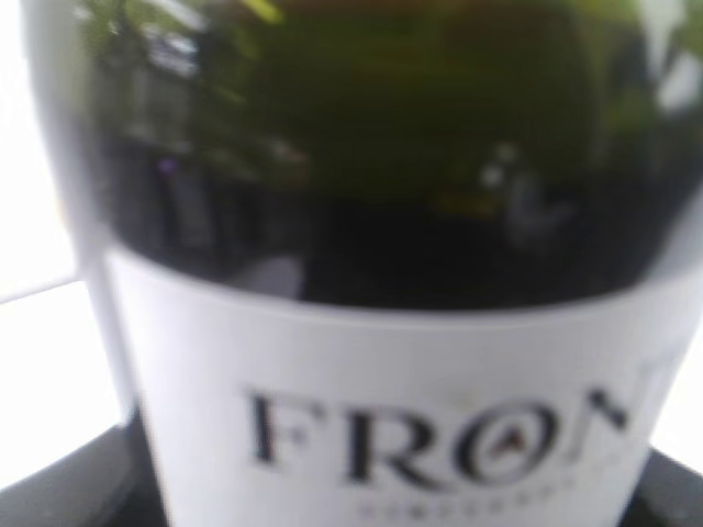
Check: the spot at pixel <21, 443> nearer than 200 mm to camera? No
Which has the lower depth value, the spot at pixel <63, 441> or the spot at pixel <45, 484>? The spot at pixel <45, 484>
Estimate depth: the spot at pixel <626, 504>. 69 mm
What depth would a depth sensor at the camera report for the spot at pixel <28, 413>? 286 mm
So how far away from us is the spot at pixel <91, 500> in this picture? 66 mm
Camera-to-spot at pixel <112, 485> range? 70 mm
